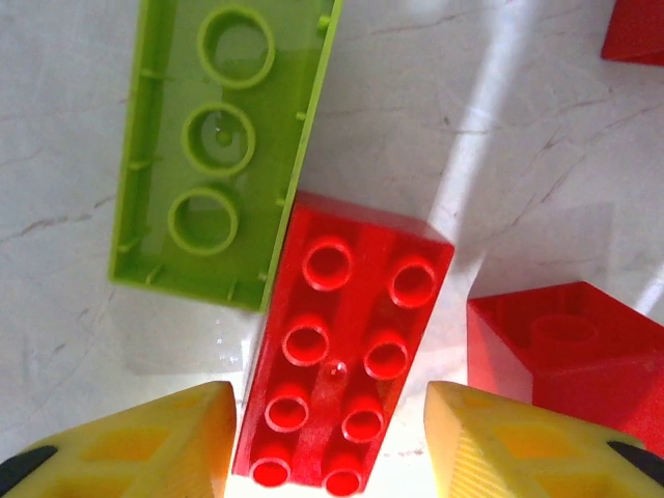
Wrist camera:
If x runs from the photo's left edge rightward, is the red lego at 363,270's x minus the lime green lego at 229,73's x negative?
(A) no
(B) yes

A

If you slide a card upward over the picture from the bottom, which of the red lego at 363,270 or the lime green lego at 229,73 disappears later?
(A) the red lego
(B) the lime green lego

B

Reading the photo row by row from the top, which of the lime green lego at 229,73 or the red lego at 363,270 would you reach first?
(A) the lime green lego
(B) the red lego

A

